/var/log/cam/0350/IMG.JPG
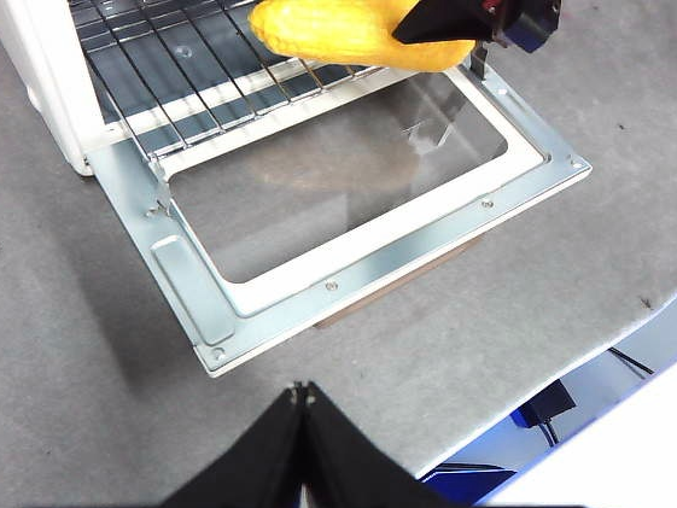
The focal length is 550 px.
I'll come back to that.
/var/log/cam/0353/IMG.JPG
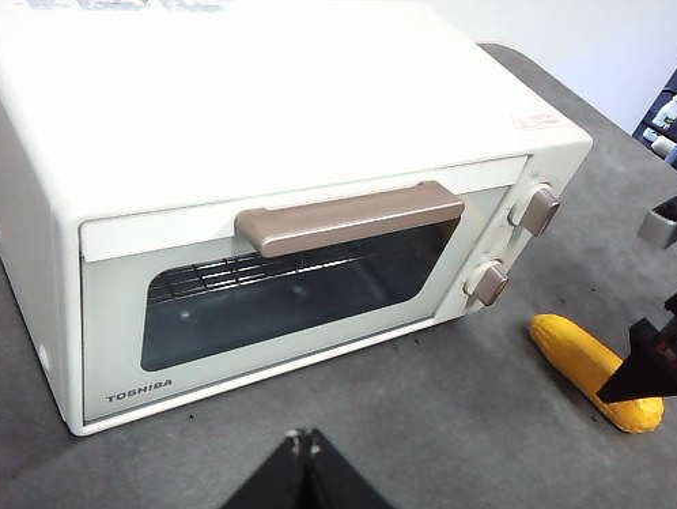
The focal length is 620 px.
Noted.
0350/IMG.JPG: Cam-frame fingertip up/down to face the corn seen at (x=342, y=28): up
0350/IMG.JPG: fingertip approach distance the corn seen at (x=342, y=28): 24.5 centimetres
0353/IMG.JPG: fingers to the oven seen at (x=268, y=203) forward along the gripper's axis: 20.2 centimetres
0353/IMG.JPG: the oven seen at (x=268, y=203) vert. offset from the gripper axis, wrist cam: up 2.1 centimetres
